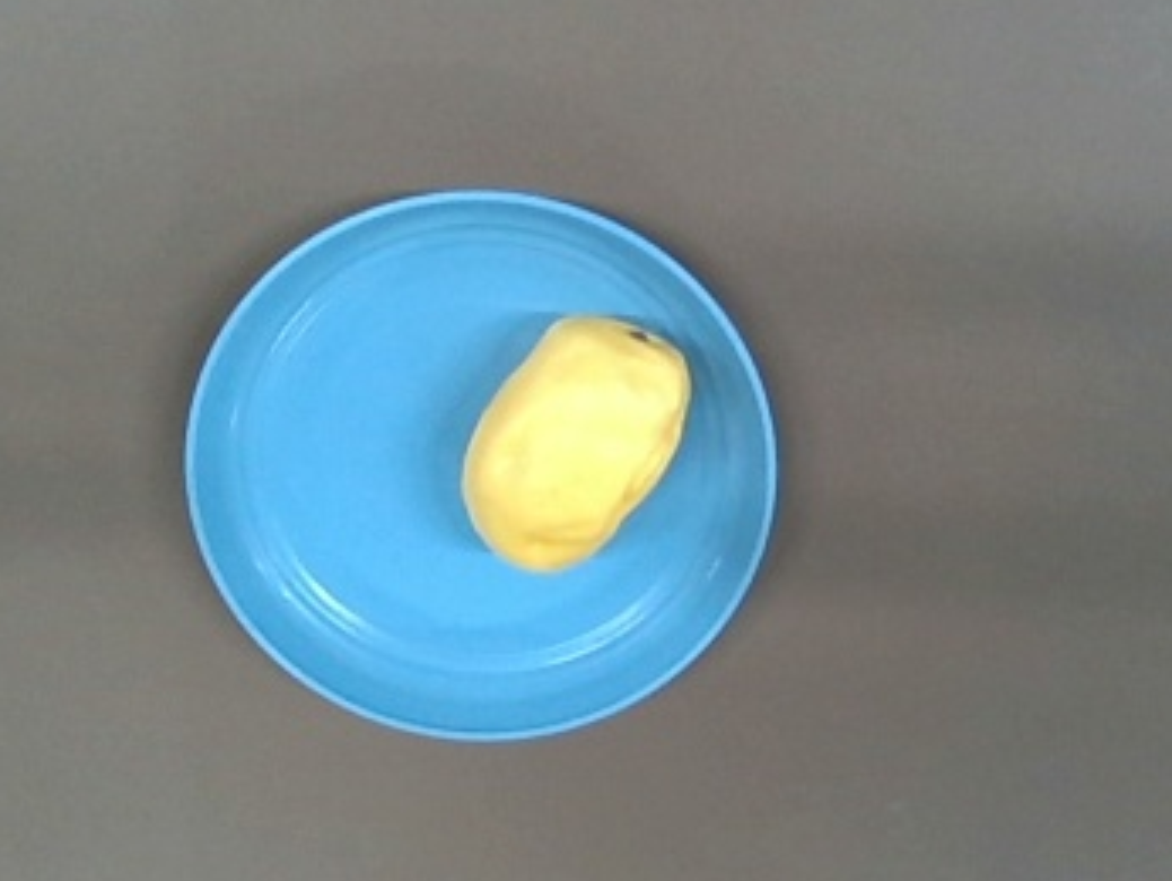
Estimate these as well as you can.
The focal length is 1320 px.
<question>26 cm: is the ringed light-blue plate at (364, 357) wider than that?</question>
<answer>no</answer>
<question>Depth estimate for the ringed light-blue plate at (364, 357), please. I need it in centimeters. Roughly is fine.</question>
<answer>It's roughly 44 cm from the lens.</answer>
